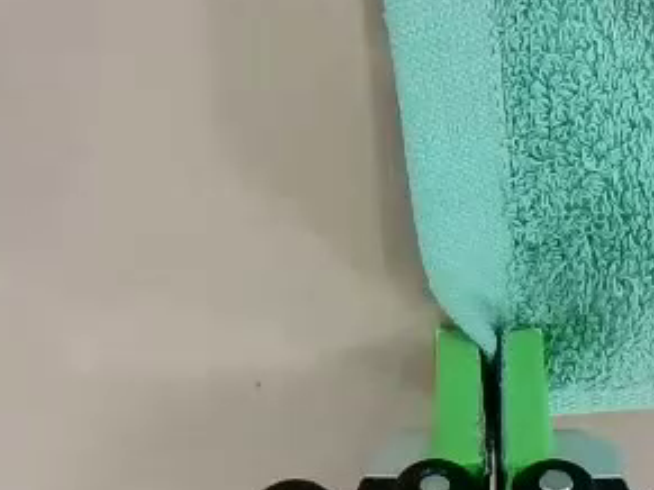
what is distance of point [210, 291] to the camera
(in centimeters) Digits only.
Answer: 15.5
So which is further, point [255, 477] or point [124, 151]?
Answer: point [255, 477]
Is the camera closer to point [502, 23] than to point [414, 385]? True or false?
Answer: true
quick q: point [623, 338] under 6 centimeters from the cam? True or false?
Answer: false
Find the distance between point [389, 318] and the camera. (in centimeters) Digits only.
Answer: 15.6
